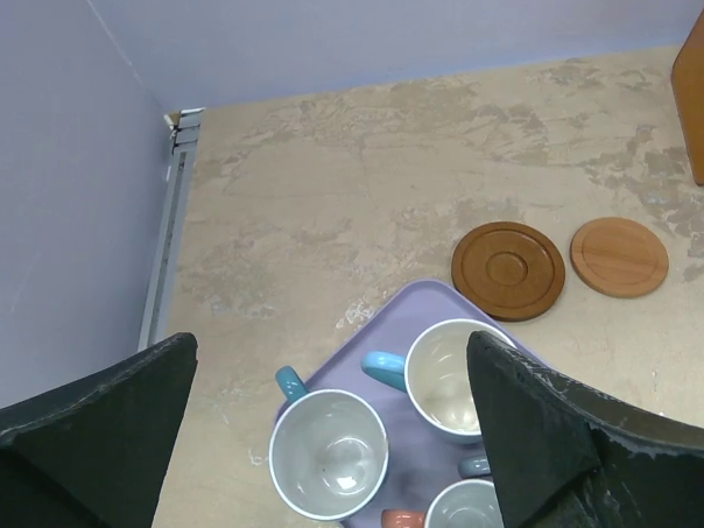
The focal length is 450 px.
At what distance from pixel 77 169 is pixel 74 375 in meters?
0.21

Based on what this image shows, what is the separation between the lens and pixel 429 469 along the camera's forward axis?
37.9 centimetres

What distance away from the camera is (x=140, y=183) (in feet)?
1.90

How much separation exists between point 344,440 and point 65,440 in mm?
342

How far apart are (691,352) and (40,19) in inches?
27.08

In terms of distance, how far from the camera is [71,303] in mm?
431

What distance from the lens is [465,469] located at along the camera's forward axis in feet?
1.06

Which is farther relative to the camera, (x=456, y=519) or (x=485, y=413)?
(x=456, y=519)

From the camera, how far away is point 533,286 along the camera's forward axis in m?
0.44

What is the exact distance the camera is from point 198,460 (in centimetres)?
41.2

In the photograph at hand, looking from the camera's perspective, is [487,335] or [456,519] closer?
[487,335]

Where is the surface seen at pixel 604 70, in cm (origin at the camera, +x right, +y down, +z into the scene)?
(32.6, -25.0, 57.8)

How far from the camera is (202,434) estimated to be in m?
0.42

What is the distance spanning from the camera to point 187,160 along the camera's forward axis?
2.037 feet

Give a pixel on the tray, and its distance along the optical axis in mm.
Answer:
(387, 332), 444 mm

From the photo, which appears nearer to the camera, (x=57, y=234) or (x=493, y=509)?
(x=493, y=509)

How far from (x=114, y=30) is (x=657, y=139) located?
66.3 centimetres

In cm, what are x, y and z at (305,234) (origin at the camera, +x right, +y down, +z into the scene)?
(-5.2, -3.3, 51.9)
